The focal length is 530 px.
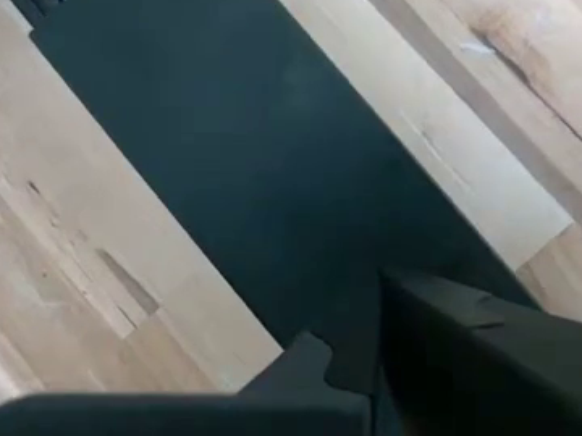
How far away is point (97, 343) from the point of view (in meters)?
0.18

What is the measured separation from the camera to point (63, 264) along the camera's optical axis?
0.600 feet

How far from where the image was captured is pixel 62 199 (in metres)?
0.18

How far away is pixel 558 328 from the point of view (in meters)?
0.06

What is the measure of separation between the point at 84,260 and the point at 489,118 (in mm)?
140

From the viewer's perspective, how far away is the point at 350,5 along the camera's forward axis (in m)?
0.16

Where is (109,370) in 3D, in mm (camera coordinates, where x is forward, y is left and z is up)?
(182, 61, -51)

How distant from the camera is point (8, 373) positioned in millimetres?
188

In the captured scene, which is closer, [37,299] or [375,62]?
[375,62]

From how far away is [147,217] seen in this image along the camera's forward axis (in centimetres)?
17.7

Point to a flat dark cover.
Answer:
(225, 142)

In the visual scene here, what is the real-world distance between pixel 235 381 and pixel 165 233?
0.05 meters

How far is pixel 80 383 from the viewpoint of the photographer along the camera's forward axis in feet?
0.60

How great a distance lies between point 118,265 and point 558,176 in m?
0.14

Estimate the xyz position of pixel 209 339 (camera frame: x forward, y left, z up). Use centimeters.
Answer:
(17.5, 2.6, -4.0)

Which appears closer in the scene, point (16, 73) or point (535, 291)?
point (535, 291)
